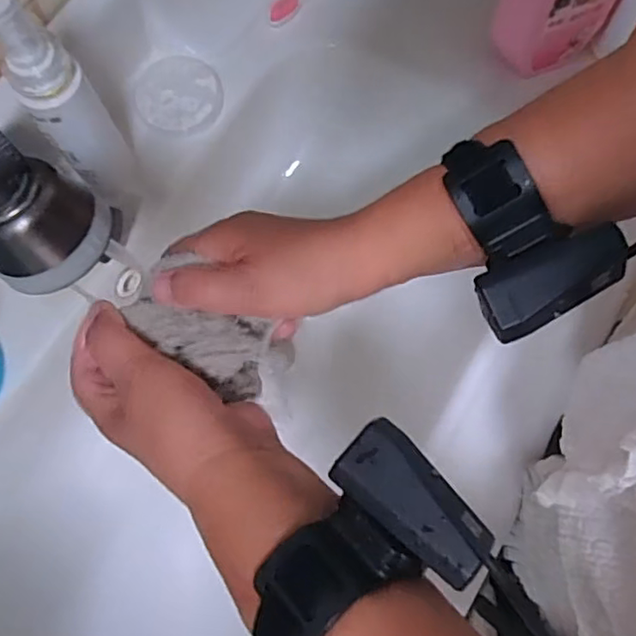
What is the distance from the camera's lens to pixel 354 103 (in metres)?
0.56

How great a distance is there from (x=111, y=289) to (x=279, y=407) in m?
0.17

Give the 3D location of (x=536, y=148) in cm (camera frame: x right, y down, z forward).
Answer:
(10.3, -8.0, 28.8)

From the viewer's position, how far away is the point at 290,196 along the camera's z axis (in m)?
0.59

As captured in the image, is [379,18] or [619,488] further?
[379,18]

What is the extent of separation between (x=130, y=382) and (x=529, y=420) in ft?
0.88

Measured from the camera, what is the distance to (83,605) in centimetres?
47.7

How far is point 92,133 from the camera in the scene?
0.45 m

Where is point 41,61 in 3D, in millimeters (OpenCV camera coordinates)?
(-169, -157, 376)

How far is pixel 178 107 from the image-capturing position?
51.3 centimetres

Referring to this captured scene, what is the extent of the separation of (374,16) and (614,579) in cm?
49.2

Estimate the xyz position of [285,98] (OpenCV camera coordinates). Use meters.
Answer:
(-0.030, -0.201, 0.562)

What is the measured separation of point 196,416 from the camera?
281 mm

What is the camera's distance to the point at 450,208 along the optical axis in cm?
29.8

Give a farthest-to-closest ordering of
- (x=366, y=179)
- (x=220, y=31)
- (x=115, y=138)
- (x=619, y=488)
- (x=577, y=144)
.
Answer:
1. (x=366, y=179)
2. (x=220, y=31)
3. (x=115, y=138)
4. (x=577, y=144)
5. (x=619, y=488)

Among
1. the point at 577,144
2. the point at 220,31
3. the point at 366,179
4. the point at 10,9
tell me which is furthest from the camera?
the point at 366,179

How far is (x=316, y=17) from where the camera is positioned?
0.55 m

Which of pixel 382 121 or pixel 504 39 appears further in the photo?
pixel 382 121

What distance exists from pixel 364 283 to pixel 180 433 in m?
0.12

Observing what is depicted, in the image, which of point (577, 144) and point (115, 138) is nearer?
point (577, 144)

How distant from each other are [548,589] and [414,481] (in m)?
0.21

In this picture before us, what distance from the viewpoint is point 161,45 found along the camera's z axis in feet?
1.70

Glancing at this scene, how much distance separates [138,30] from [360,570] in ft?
1.51
